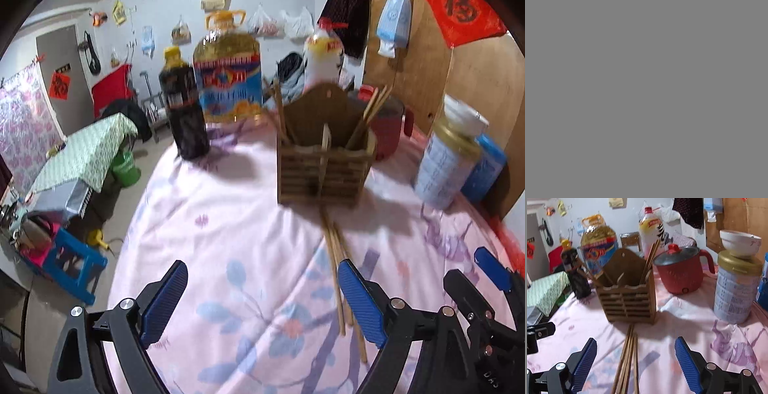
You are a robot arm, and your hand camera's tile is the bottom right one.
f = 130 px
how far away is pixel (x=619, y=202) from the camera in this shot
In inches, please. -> 75.3 in
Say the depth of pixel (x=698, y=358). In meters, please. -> 0.084 m
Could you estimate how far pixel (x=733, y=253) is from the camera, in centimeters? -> 26.6 cm
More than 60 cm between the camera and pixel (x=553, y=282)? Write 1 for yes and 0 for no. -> 1
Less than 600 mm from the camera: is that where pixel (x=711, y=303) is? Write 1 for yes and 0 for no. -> 1
